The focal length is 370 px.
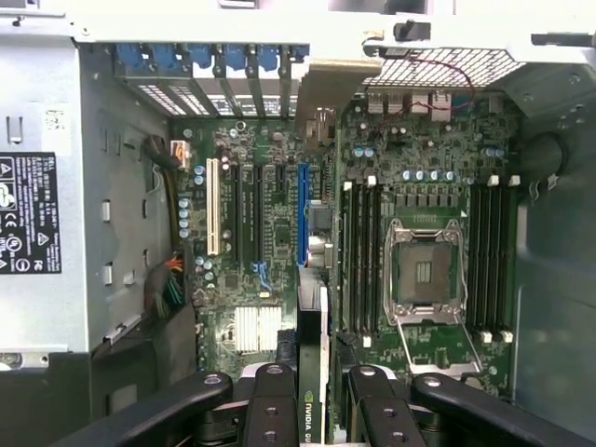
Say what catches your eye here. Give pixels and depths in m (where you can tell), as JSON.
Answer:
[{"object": "gpu", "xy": [314, 373]}, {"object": "motherboard", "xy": [270, 279], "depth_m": 0.345}, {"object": "processor socket", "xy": [425, 269], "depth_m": 0.349}]

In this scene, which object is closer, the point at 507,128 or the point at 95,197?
the point at 95,197

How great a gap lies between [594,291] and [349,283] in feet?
0.609

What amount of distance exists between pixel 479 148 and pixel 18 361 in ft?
1.267

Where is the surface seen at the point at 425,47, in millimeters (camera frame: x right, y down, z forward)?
(67, -95, 191)

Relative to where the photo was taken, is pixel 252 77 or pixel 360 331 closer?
pixel 252 77

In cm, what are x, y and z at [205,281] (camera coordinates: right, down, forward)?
(-8.6, 5.0, 34.2)

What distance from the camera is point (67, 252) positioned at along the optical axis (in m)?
0.194

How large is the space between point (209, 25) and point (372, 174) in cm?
19.9

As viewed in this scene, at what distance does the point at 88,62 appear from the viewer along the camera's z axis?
19.6 centimetres

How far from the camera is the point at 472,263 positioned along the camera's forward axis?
0.349 metres

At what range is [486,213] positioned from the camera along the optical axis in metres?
0.345

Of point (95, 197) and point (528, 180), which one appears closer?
point (95, 197)

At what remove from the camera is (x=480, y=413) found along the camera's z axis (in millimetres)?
86

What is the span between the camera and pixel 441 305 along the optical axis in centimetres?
35.1

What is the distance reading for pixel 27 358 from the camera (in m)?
0.197

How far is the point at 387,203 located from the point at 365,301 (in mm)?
95

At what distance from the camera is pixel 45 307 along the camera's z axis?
0.640 feet
